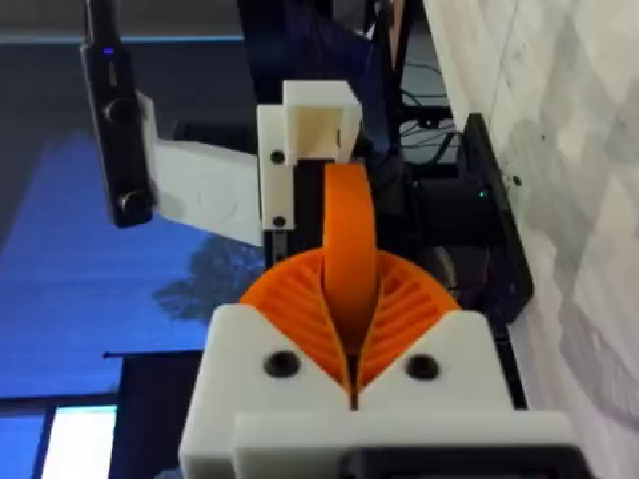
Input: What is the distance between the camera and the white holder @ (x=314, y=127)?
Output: About 24.4 cm
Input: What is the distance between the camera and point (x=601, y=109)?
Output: About 26.8 cm
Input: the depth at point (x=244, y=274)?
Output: About 236.2 cm
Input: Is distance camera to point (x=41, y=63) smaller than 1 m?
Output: Nope
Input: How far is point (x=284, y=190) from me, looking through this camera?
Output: About 28.3 cm
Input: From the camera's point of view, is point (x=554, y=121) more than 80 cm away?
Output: Nope
